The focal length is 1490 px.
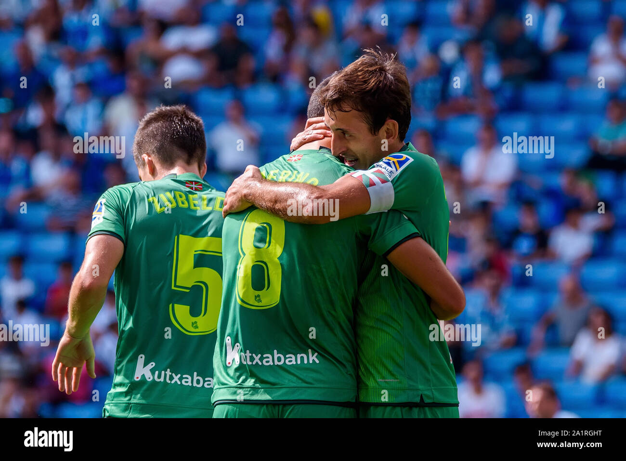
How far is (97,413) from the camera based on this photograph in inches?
561

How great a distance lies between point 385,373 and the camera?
4785 mm

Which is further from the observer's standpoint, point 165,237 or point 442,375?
point 165,237

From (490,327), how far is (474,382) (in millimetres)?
1164

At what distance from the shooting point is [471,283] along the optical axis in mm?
15156

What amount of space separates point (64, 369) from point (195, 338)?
0.55 m

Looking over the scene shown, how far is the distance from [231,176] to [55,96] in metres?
3.14

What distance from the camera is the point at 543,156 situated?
17875mm

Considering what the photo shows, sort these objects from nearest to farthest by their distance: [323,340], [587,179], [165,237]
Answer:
[323,340]
[165,237]
[587,179]

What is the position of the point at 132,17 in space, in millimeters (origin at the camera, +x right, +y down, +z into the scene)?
(-2488, -2936, 20578)

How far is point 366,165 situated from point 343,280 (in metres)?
0.58

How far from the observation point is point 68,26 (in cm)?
2027

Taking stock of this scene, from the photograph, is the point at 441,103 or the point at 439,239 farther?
the point at 441,103

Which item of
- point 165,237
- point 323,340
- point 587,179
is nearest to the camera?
point 323,340

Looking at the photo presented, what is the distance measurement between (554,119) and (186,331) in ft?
44.2

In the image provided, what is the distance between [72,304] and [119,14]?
15.1 meters

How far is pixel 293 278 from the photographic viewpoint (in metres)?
4.76

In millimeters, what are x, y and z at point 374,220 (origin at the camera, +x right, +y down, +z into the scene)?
(203, -32, 4883)

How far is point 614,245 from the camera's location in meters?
16.8

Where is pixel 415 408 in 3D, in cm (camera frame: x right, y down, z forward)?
(33, 57, 479)

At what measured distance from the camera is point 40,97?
61.4ft

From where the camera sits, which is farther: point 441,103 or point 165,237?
point 441,103

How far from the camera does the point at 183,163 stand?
6727mm
